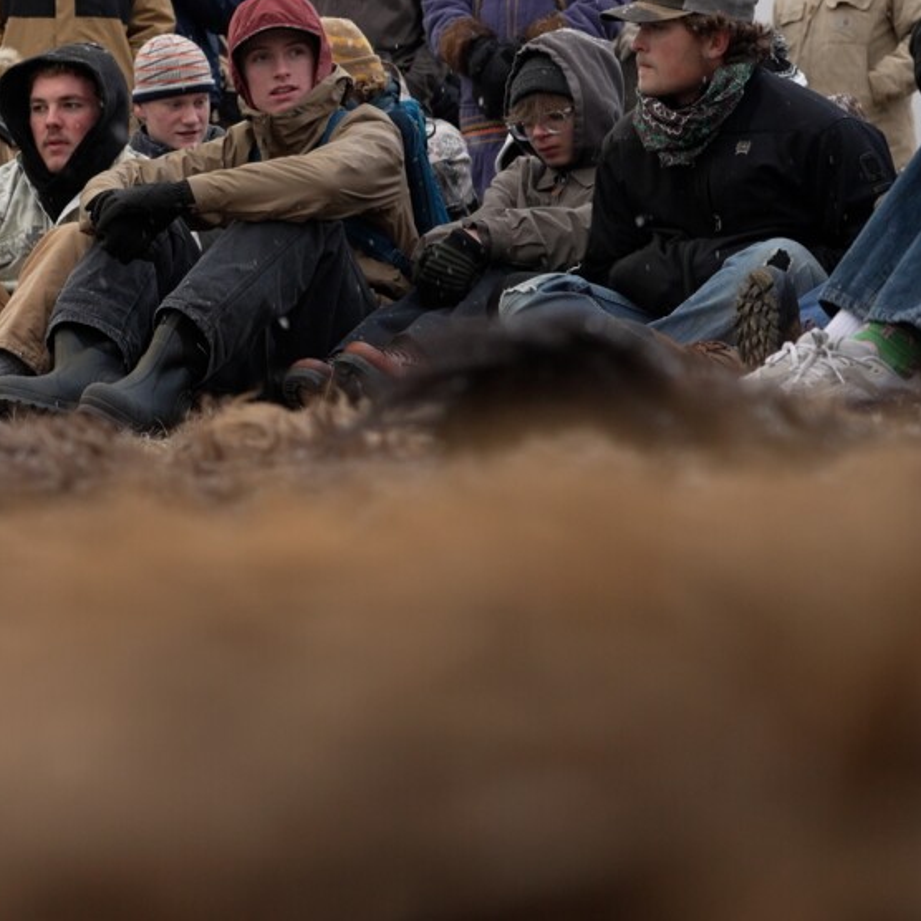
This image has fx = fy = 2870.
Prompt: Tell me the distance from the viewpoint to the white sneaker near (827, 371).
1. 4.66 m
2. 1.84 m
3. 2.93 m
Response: 1

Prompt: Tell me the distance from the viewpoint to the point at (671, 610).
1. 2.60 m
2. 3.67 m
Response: 1

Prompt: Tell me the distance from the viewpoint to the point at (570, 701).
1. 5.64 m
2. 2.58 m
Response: 2

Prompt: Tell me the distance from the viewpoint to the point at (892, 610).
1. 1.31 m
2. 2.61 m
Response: 2

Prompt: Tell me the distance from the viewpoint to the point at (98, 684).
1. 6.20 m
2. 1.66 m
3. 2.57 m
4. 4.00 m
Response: 3

